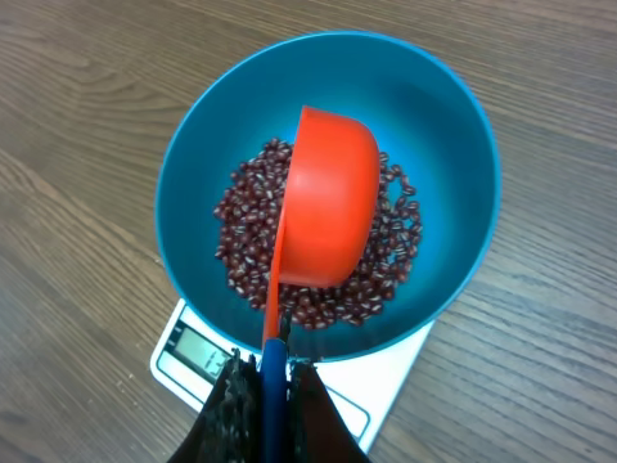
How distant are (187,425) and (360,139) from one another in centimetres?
23.9

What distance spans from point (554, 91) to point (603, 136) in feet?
0.143

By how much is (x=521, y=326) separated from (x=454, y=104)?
14.1 centimetres

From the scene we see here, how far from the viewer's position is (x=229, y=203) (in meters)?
0.260

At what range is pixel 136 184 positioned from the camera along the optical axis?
0.351m

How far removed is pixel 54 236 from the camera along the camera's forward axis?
356 millimetres

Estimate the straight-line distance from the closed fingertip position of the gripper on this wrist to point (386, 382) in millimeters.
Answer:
166

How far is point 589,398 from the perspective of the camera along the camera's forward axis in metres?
0.240

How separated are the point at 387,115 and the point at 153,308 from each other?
219mm

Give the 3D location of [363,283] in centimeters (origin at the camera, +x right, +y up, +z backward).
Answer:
(3.0, -2.9, -23.6)

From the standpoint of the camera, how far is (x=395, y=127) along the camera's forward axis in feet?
0.832

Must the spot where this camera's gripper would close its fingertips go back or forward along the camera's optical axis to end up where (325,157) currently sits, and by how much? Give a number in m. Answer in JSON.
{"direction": "forward", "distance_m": 0.042}

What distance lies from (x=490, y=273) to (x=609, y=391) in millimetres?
86

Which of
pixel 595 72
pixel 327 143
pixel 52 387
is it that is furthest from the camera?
pixel 52 387

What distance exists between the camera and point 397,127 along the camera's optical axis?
0.253 meters

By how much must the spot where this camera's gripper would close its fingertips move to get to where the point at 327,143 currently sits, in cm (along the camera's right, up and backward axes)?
(1.2, 6.4, -4.5)

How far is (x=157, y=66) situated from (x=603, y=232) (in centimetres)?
37.7

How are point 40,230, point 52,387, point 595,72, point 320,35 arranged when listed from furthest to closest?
1. point 40,230
2. point 52,387
3. point 595,72
4. point 320,35

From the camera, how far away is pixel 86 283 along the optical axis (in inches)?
13.17

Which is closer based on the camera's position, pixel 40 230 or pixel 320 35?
pixel 320 35

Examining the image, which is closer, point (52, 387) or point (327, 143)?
point (327, 143)

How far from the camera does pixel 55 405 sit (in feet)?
1.020

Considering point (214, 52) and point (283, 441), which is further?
point (214, 52)

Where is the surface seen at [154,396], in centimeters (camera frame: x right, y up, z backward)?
(-11.1, -12.0, -29.5)

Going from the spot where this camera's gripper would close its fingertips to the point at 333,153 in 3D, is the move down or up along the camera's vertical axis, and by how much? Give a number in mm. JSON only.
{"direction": "up", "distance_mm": 60}

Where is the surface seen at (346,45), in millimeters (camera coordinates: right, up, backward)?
(20, 101, -226)

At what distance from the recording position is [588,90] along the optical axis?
0.943 feet
